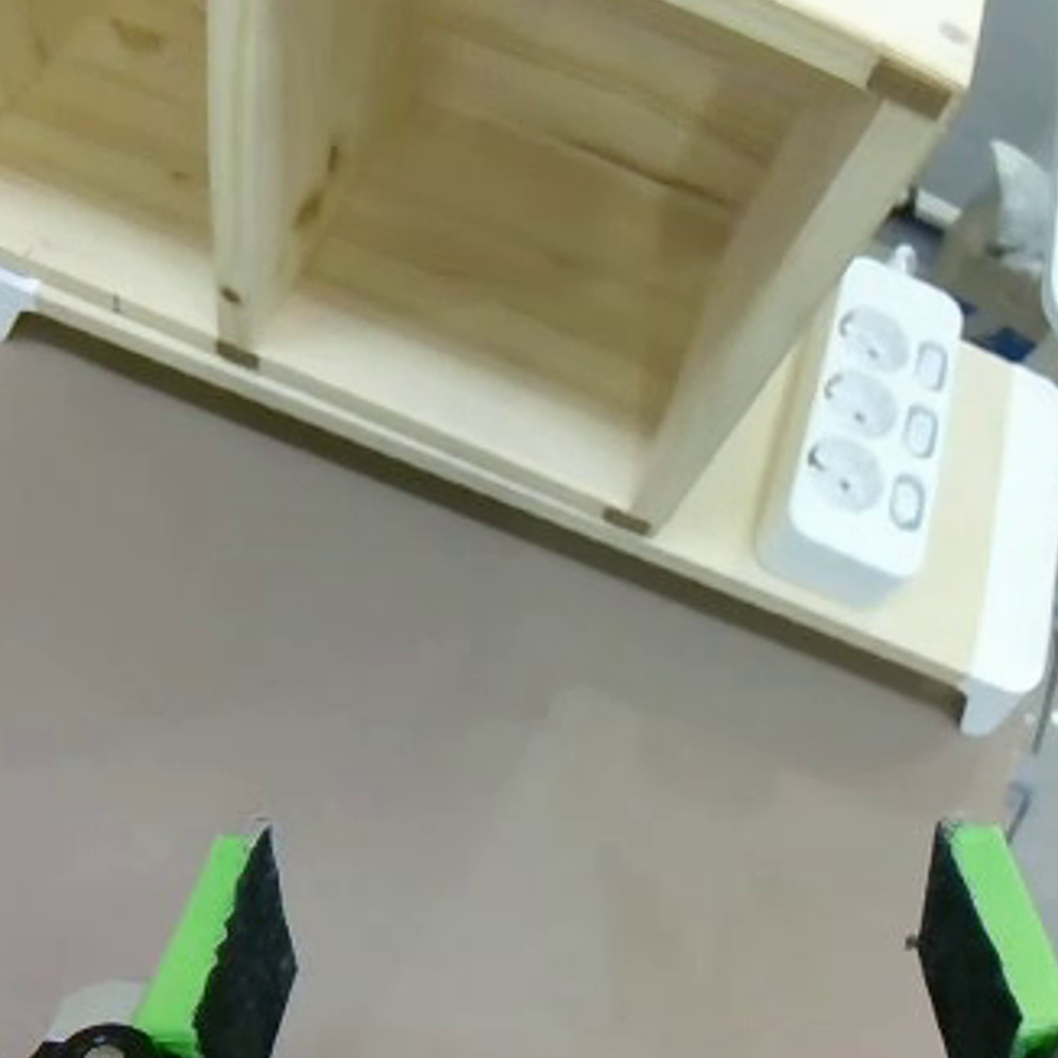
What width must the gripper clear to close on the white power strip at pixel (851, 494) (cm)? Looks like 8 centimetres.
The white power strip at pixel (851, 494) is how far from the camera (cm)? Close to 52 centimetres.
